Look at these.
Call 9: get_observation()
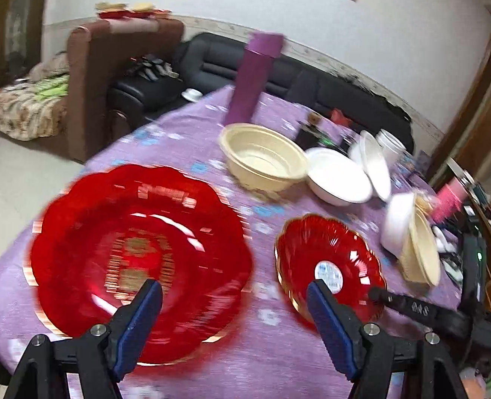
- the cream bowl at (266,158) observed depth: 41.6 cm
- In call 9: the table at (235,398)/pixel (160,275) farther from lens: Pixel (160,275)
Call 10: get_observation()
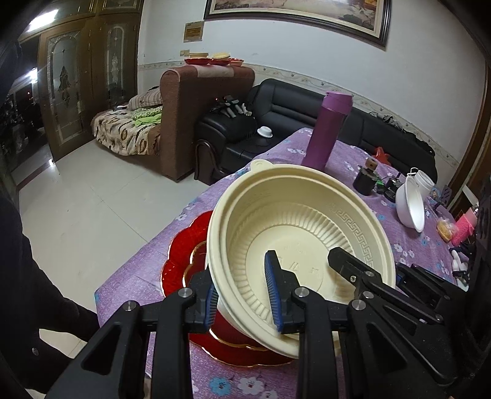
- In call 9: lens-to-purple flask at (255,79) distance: 39.9 cm
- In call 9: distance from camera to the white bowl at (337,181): 41.8 cm
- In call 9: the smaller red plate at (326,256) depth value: 28.4 cm
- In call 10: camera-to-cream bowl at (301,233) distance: 16.5 cm
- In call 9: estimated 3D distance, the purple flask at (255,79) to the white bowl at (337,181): 24.8 cm
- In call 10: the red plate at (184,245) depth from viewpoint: 21.1 cm
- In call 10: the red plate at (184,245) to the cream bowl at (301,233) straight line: 13.2 cm
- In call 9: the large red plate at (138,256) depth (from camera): 20.7 cm
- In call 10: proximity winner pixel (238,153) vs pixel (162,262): Pixel (162,262)
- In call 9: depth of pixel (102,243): 19.7 cm
